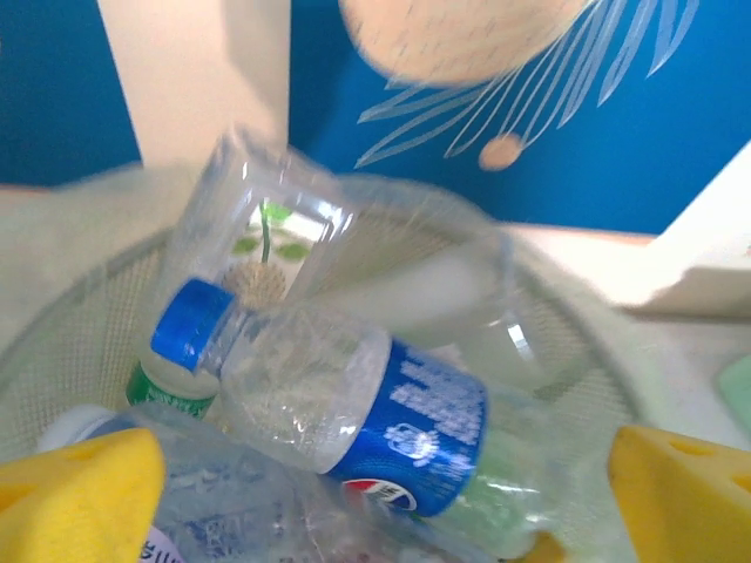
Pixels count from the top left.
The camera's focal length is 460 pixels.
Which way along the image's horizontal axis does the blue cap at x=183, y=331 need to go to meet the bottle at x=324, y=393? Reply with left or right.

Right

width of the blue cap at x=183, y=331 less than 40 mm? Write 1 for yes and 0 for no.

1

